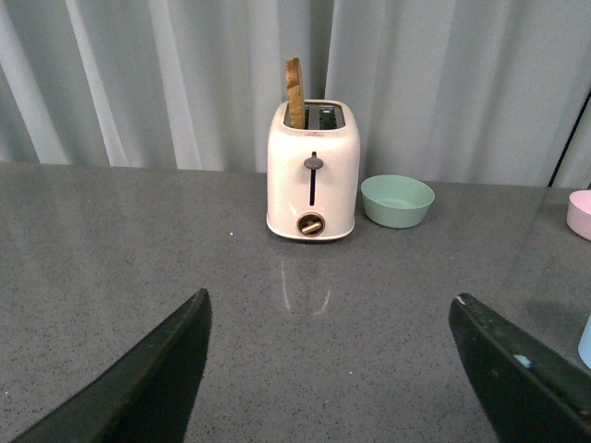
Determine if the end effector, advanced 20 inches along its pointing direction, would still be short of the toaster.
A. No B. Yes
Answer: A
